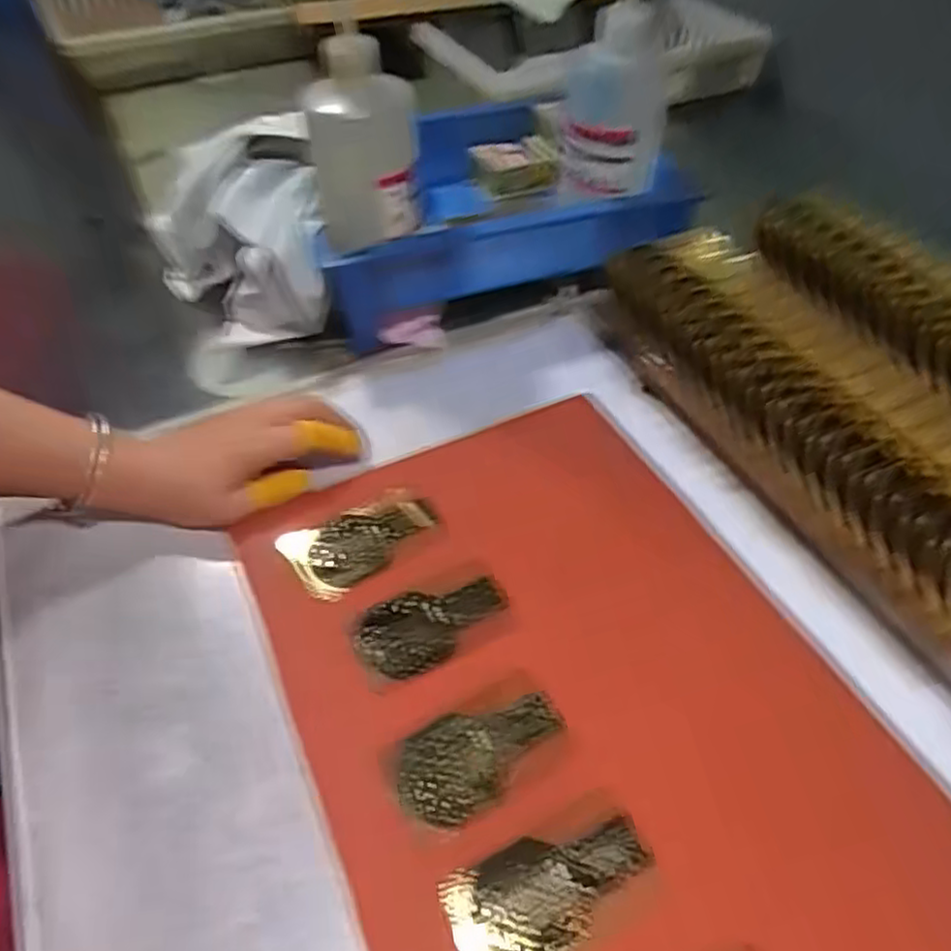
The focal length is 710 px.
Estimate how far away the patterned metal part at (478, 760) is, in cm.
34.2
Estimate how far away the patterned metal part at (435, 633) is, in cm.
39.0
